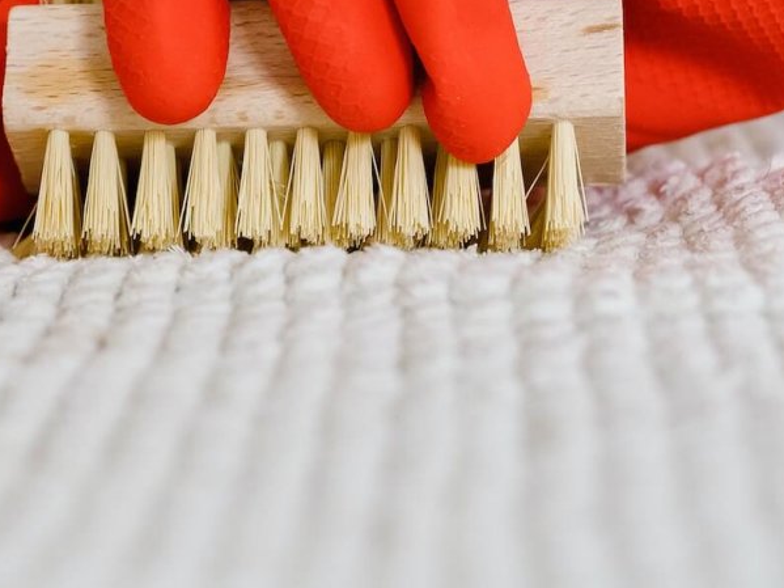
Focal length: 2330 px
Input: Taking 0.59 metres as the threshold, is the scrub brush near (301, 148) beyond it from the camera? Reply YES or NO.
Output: NO
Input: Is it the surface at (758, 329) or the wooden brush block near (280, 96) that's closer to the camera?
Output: The surface at (758, 329)
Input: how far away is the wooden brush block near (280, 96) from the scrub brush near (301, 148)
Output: Approx. 0.009 metres
